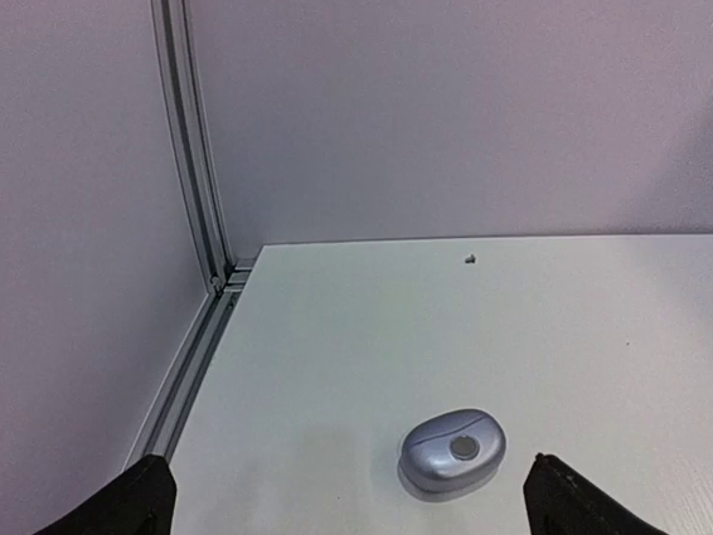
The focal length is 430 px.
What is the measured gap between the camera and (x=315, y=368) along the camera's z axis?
328 millimetres

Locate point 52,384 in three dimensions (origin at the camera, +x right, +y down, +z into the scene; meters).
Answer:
(-0.196, 0.076, 0.222)

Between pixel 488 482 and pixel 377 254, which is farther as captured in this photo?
pixel 377 254

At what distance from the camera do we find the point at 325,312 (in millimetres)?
389

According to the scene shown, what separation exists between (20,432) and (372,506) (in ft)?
0.700

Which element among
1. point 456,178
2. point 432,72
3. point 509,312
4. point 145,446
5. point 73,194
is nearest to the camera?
point 73,194

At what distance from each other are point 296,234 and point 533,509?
44.4 cm

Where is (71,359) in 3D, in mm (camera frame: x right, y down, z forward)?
(-195, 63, 244)

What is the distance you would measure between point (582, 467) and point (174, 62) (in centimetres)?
49.7

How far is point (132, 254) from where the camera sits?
0.336 meters

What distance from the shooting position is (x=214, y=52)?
1.300 feet

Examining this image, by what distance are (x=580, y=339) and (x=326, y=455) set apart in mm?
229

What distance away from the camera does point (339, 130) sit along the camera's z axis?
0.441 metres

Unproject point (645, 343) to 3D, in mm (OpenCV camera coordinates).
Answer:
(252, 66, 312)

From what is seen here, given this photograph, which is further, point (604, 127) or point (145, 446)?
point (604, 127)

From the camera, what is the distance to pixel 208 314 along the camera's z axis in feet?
1.515

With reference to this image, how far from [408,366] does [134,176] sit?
28.4 cm

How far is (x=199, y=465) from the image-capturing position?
0.249m

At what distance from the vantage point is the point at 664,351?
0.300m

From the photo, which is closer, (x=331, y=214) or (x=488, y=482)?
(x=488, y=482)

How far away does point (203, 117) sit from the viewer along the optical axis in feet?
1.406

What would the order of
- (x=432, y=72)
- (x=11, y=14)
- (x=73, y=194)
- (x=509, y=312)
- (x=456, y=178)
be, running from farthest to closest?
(x=456, y=178) → (x=432, y=72) → (x=509, y=312) → (x=73, y=194) → (x=11, y=14)

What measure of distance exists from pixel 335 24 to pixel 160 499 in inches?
16.67
